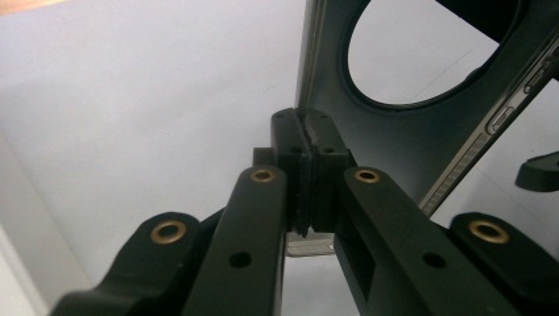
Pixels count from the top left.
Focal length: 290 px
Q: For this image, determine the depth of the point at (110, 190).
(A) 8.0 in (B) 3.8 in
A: (A)
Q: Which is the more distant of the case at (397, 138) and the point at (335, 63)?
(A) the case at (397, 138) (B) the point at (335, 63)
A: (A)
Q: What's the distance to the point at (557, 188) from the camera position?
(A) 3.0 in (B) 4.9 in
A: (B)
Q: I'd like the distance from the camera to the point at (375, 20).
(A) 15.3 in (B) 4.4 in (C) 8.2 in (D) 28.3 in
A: (A)
